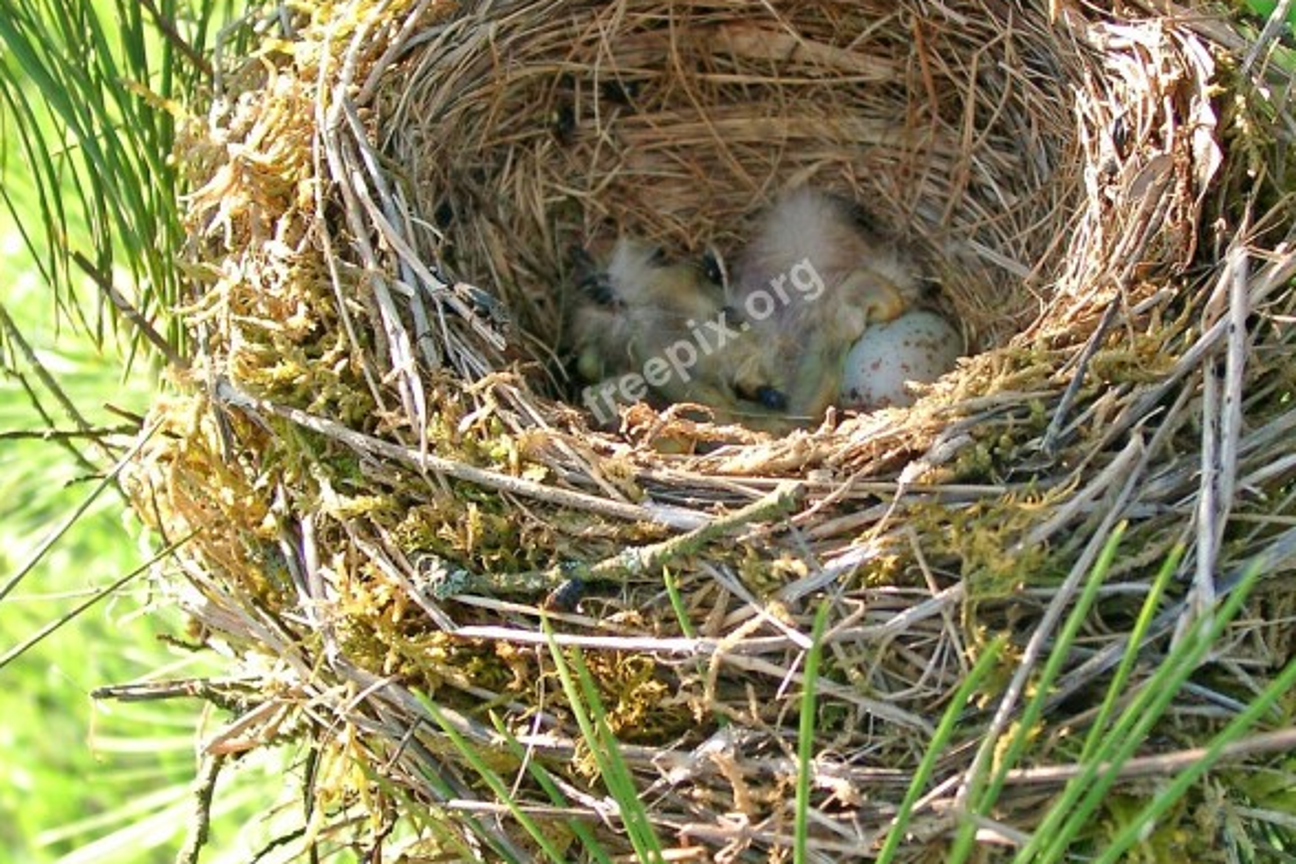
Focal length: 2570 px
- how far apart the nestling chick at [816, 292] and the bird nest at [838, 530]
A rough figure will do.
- Around 10 cm, point to point.
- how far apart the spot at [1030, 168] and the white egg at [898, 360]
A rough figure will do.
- Around 3 cm, point to point.
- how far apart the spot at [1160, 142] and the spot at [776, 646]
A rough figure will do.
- Around 9 cm, point to point.
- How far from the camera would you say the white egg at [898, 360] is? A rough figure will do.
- Looks like 37 cm.
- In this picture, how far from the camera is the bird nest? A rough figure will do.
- Its depth is about 29 cm.
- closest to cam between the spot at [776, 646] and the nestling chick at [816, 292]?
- The nearer one is the spot at [776, 646].
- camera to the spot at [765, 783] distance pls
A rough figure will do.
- Depth: 28 cm.
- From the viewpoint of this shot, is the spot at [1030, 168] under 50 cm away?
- Yes.
